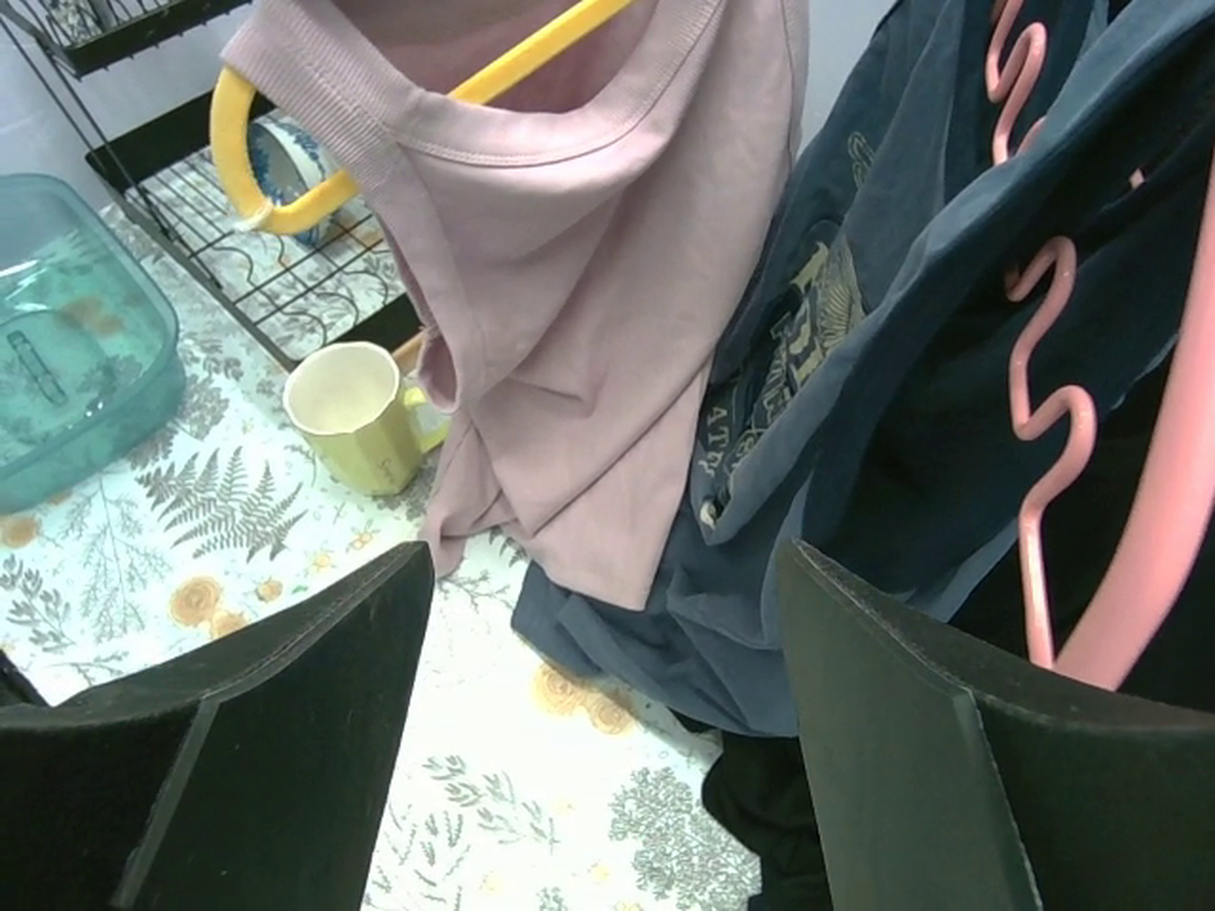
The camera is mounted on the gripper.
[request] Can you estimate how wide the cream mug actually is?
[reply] 8.0 cm.
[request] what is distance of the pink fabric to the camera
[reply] 37.5 cm.
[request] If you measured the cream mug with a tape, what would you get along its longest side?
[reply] 11.9 cm.
